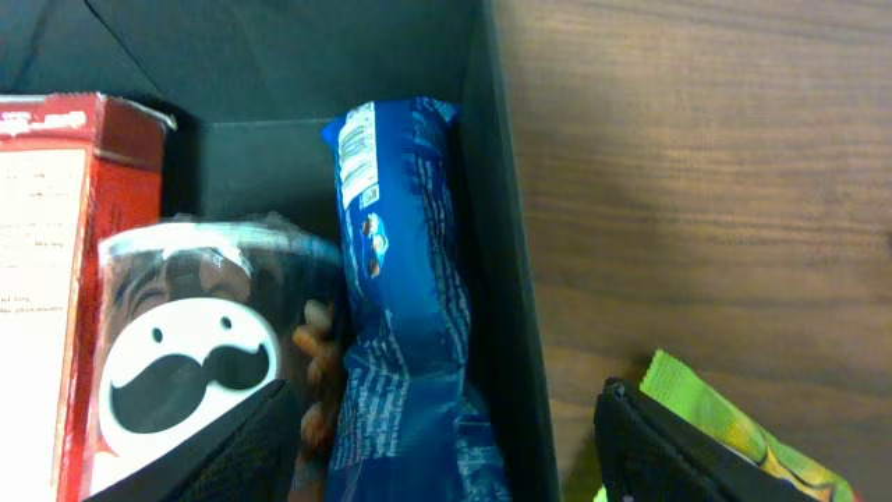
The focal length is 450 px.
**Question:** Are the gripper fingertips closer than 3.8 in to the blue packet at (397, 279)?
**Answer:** Yes

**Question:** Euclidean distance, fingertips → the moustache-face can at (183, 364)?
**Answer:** 6.1 cm.

